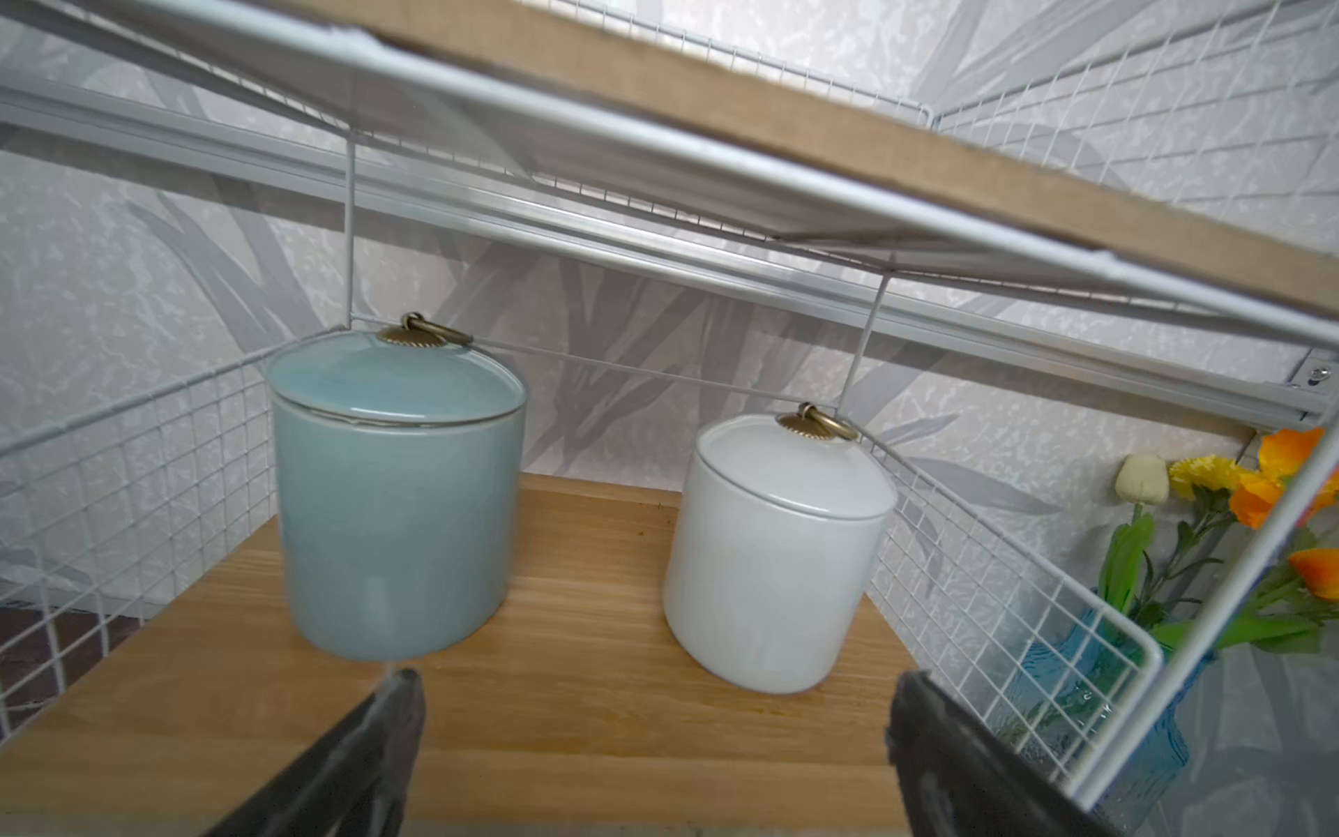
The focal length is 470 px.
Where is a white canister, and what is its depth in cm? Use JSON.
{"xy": [788, 498], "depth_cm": 14.9}
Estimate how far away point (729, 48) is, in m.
0.310
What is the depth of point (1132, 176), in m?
0.383
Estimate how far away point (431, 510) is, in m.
0.147
